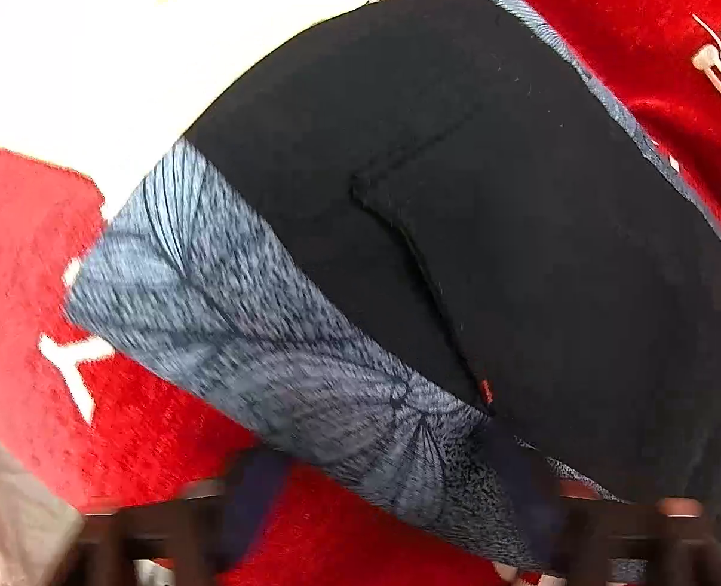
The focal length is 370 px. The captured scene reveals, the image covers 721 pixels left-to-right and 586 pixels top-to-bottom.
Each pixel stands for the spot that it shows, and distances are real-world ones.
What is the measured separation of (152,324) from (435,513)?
106mm

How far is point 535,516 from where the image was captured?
0.220ft

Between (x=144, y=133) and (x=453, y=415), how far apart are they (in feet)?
0.50

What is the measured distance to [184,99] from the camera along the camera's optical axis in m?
0.12

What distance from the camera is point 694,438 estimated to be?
0.14 metres

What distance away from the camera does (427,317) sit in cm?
11.6

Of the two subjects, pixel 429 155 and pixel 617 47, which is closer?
pixel 429 155

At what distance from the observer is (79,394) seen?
0.10 metres

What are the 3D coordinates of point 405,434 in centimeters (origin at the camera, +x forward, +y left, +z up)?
(10.6, -1.3, -4.3)

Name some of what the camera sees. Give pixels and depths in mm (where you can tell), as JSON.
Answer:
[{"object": "pants", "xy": [508, 223], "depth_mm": 133}, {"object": "red blanket", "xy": [0, 271]}]

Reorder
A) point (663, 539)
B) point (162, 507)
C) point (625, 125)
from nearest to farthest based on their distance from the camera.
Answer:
point (663, 539)
point (162, 507)
point (625, 125)

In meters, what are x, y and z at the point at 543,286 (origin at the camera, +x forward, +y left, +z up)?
(0.133, -0.072, 0.004)

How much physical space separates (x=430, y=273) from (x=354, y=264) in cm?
2.5

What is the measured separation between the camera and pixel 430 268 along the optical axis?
0.389 feet

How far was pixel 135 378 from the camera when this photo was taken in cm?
10.2

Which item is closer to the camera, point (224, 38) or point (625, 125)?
point (224, 38)

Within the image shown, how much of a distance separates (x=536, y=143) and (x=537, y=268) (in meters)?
0.07

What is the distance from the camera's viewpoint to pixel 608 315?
0.14 meters
